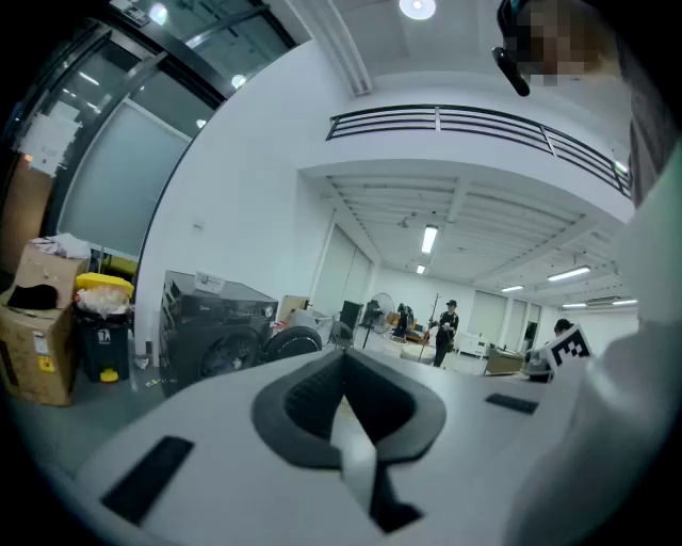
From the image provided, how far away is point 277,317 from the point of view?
6.964ft

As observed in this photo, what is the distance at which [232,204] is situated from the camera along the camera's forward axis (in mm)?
1278

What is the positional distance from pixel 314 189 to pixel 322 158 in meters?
0.59

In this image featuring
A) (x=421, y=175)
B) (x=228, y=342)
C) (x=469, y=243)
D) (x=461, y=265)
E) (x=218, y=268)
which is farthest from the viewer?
(x=461, y=265)

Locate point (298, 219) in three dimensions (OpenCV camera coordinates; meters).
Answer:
(-0.597, -0.722, 2.122)

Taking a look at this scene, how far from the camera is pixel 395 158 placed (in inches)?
51.75

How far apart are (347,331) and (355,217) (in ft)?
7.87

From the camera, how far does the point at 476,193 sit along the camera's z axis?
1.53 meters

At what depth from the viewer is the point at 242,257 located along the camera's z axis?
1510 mm

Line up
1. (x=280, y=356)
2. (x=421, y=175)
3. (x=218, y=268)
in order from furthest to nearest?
1. (x=421, y=175)
2. (x=218, y=268)
3. (x=280, y=356)

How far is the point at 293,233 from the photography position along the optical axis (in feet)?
6.89

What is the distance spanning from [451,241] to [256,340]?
370.8 cm

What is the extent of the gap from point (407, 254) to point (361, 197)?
2879mm

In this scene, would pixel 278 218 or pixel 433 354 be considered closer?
pixel 278 218

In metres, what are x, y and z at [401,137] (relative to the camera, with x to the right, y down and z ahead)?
(0.618, -1.405, 1.332)

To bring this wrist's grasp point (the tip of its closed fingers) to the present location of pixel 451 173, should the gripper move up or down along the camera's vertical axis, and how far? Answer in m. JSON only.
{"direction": "up", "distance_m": 0.994}

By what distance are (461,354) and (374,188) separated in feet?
20.09

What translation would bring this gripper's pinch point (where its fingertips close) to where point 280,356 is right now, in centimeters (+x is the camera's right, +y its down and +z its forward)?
(-40.4, 50.1, 82.0)

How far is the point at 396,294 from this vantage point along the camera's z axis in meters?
5.73

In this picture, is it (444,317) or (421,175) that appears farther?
(444,317)

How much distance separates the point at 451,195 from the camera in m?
1.80

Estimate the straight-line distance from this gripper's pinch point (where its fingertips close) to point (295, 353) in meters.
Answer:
1.08

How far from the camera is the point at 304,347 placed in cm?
104.7

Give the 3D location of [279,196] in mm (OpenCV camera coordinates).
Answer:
(-741, -887, 1739)

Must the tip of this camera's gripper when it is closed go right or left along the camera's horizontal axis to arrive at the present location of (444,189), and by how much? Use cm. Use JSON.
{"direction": "right", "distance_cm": 132.4}

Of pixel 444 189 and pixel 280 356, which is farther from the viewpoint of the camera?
pixel 444 189

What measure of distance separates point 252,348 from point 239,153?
5.494ft
